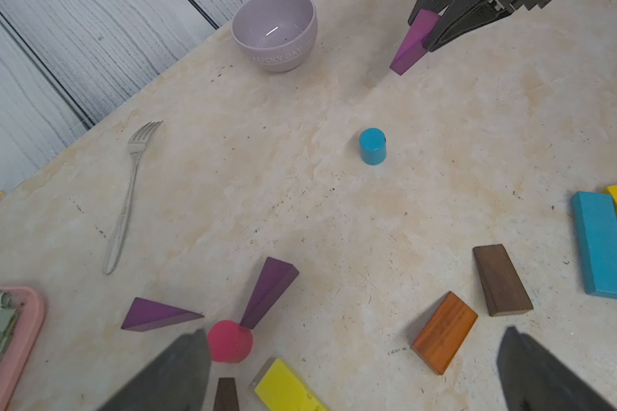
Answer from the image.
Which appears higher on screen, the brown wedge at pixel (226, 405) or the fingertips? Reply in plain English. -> The fingertips are higher in the picture.
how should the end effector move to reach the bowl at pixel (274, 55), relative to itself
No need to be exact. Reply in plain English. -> 86 mm to the left, 13 mm up and 353 mm forward in the hand's frame.
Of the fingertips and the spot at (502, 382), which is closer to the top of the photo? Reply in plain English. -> The fingertips are closer to the top edge than the spot at (502, 382).
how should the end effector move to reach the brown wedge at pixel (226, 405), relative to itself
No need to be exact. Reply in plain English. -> 94 mm to the left, 190 mm down and 85 mm forward in the hand's frame.
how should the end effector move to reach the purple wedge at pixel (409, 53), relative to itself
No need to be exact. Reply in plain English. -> 63 mm to the right, 32 mm up and 259 mm forward in the hand's frame.
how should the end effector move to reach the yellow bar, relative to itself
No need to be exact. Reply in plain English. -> 38 mm to the left, 184 mm down and 86 mm forward in the hand's frame.
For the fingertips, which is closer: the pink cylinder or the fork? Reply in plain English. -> the pink cylinder
